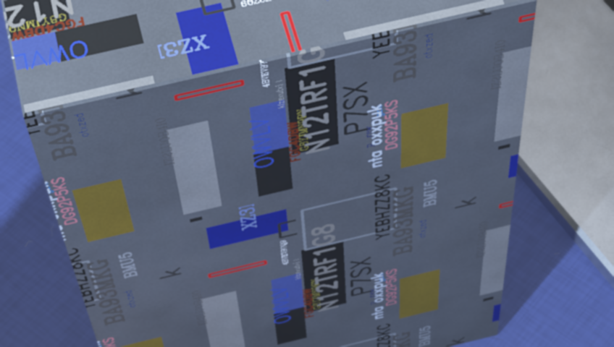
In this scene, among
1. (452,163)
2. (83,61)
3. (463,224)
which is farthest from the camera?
(463,224)

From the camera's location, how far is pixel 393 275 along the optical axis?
60.7 cm

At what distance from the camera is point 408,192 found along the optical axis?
0.56 m

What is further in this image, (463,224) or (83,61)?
(463,224)

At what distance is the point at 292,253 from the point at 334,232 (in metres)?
0.02

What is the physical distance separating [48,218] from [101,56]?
242mm

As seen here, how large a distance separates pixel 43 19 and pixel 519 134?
0.17 metres

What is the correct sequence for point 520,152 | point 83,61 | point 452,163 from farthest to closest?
point 520,152 > point 452,163 > point 83,61

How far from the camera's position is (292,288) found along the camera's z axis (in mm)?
597

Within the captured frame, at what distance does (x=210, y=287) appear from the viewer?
581mm

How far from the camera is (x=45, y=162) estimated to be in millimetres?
495

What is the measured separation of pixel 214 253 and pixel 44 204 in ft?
0.58

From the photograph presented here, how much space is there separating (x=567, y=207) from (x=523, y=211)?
22mm

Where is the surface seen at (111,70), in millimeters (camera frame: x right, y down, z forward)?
(-58, -31, 481)

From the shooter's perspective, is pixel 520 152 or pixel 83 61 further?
pixel 520 152

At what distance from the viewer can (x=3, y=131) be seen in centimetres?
74.0

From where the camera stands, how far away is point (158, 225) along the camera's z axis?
1.770 feet

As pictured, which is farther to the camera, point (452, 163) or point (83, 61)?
point (452, 163)

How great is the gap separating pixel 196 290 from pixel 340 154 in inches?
3.36

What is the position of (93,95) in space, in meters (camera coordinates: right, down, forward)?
(-0.063, -0.023, 0.476)

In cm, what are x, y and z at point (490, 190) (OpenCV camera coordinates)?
(6.5, 0.6, 57.4)

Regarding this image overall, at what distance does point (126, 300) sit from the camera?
57.4 centimetres

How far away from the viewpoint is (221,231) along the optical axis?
0.55 meters
